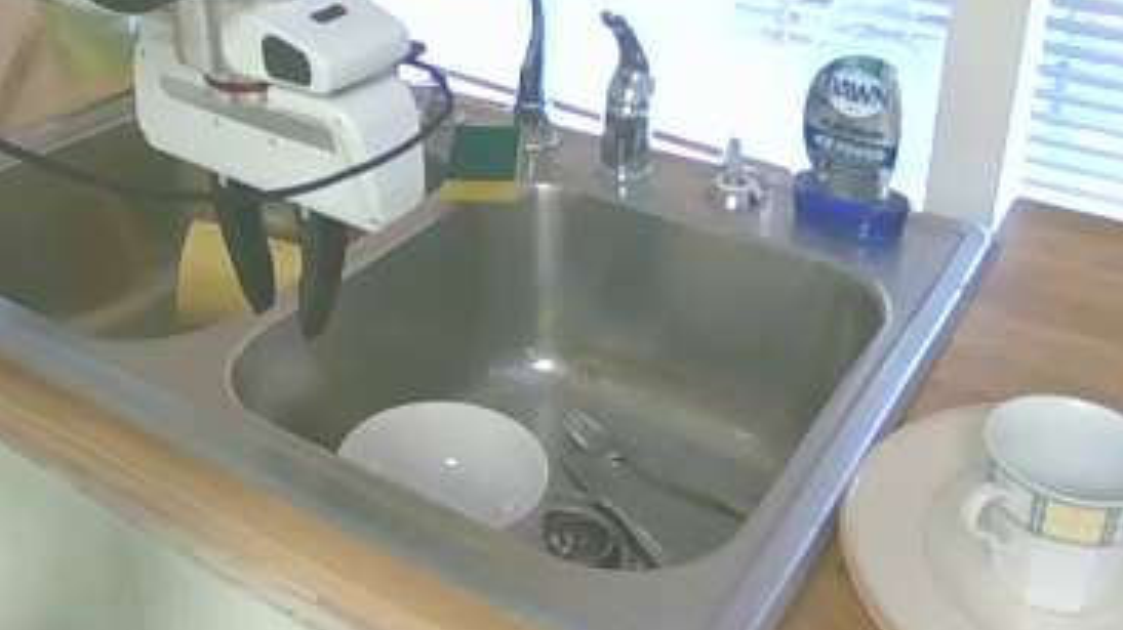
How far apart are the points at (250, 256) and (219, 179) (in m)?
0.05
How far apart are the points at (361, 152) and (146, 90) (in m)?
0.18
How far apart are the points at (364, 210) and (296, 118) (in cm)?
6.2
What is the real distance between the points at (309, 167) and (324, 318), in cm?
11.2
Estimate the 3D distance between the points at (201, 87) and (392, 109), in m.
0.13
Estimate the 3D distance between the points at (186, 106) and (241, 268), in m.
0.11
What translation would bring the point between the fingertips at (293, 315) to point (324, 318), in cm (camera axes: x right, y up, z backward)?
2.2, 0.2, 2.7
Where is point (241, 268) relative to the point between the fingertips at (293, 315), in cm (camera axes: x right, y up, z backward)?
-3.1, 2.8, 0.3
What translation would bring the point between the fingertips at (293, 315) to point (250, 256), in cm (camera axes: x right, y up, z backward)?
-2.5, 3.6, 0.8
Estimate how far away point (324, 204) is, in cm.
63.9
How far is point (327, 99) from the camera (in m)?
0.59
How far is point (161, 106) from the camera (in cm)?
70.4
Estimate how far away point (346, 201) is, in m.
0.63
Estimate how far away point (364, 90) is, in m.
0.61
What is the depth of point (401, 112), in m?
0.61
